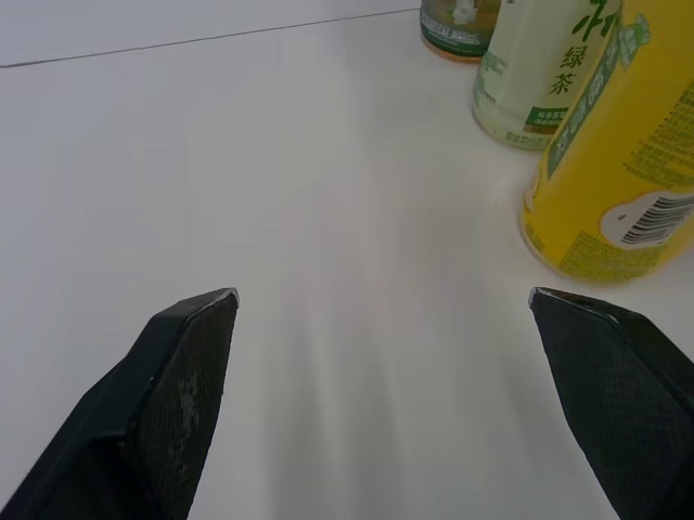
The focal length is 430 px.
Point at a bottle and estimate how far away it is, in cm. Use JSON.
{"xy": [608, 208], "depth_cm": 14.3}
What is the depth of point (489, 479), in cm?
14.0
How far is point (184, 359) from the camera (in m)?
0.07
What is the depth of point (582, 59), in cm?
16.8
